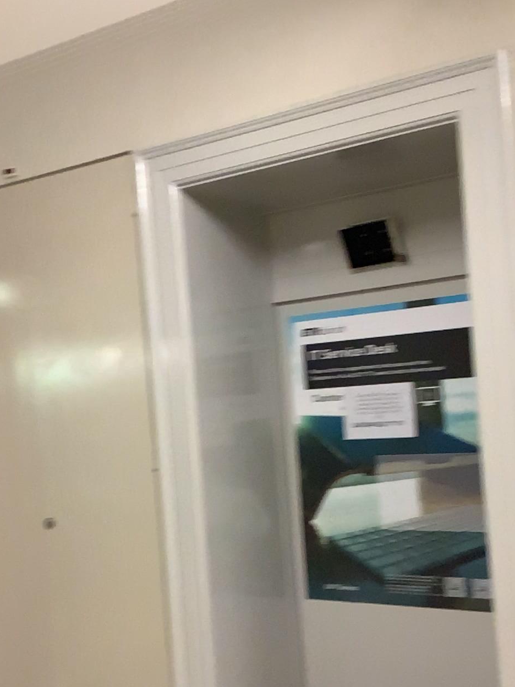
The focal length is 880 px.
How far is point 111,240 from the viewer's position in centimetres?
338

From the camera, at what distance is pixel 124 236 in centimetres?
334

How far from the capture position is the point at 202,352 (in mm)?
3181

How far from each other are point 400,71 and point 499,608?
1655 millimetres

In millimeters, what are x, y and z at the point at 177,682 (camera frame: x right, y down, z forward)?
(-293, 1252, 3162)

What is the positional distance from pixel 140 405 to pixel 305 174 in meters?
1.05

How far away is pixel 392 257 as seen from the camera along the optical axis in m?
3.44

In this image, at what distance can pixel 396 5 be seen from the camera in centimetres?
280

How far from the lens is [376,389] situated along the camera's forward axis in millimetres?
3479

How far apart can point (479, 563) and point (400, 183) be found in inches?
57.3

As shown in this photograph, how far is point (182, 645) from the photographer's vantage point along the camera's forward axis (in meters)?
3.13

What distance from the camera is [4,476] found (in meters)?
3.66

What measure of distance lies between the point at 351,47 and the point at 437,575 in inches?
76.0

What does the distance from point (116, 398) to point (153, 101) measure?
1114 millimetres

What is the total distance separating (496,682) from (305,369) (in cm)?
140

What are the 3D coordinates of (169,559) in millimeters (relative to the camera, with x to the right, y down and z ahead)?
(-323, 794, 3185)

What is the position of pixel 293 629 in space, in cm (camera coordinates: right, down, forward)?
(15, 115, 346)

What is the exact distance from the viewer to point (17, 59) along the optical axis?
12.0 feet
